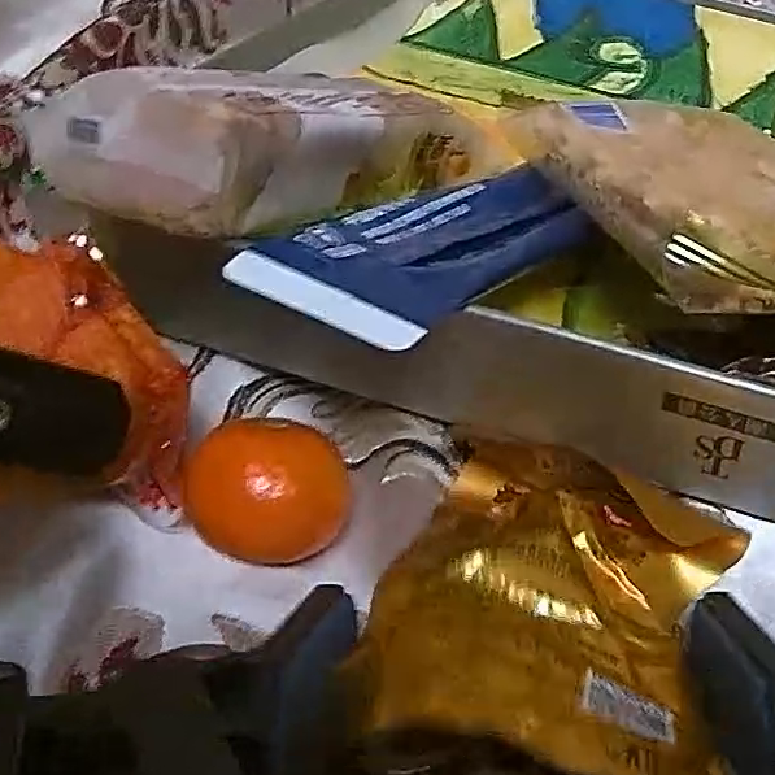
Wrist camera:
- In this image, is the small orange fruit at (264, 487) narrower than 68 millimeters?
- Yes.
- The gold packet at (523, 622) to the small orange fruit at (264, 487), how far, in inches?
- Approximately 2.6 inches.
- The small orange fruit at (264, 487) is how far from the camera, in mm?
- 180 millimeters from the camera.
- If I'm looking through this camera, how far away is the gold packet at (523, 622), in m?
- The depth is 0.140 meters.
